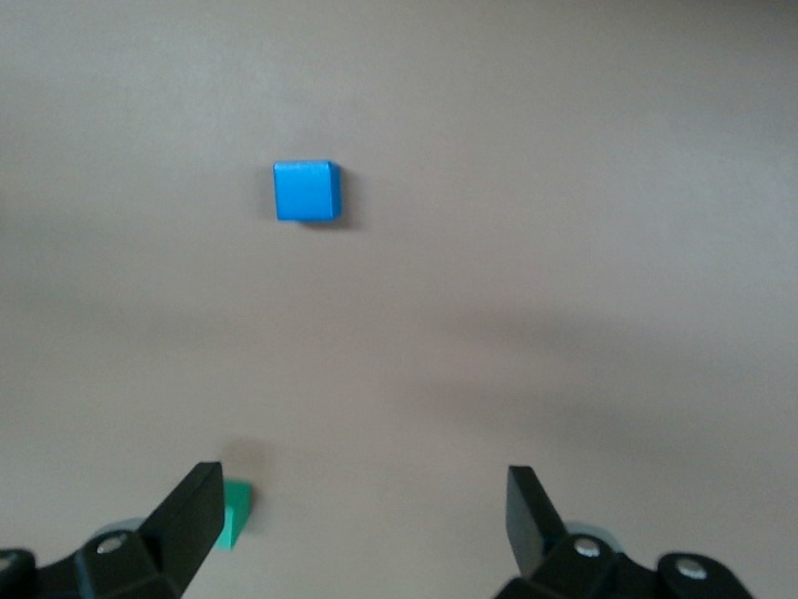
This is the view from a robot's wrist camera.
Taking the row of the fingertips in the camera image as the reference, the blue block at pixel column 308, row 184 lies above it.
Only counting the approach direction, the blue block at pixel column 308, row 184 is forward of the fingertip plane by 267 millimeters.
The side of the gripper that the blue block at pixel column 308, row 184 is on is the left.
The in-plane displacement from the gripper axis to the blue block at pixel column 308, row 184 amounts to 67 millimeters left and 130 millimeters up.
